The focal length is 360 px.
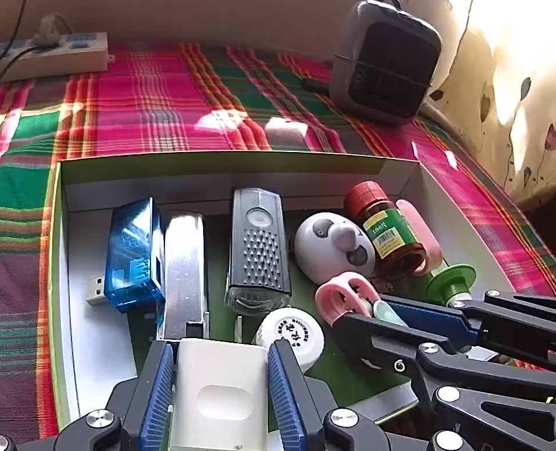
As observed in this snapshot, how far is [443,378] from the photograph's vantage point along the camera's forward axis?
103 mm

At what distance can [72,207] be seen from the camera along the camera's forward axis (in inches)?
6.49

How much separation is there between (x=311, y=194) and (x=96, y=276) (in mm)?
139

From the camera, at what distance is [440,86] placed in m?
0.567

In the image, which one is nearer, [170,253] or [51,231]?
[51,231]

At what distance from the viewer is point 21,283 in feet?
0.429

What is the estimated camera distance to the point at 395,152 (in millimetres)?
349

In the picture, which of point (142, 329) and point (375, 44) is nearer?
point (142, 329)

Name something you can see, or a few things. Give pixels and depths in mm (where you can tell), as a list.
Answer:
- blue USB tester [135, 253]: 139 mm
- white charger block [222, 401]: 101 mm
- black remote [258, 247]: 158 mm
- shallow green-and-white box [57, 235]
- power strip [0, 63]: 243 mm

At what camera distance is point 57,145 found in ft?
0.667

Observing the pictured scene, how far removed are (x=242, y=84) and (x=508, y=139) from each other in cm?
46.3

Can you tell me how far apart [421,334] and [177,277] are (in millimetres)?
105

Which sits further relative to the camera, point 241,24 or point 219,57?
point 241,24

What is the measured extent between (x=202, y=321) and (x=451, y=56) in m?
0.617

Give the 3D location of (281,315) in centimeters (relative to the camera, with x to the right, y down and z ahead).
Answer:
(0.2, 3.6, 14.1)

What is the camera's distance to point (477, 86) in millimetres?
542

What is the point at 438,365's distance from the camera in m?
0.106

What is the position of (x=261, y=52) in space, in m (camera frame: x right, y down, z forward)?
(-0.015, -0.251, 0.473)
